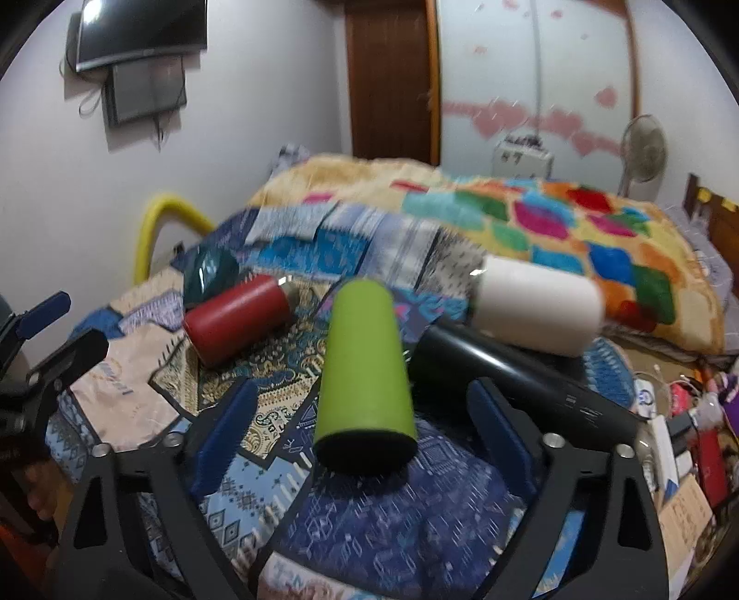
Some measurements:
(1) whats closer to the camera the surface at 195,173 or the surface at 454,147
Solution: The surface at 195,173
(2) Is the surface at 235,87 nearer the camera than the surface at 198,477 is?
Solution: Nope
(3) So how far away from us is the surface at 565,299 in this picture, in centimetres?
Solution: 20.8 centimeters
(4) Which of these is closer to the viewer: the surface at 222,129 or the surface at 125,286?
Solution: The surface at 125,286
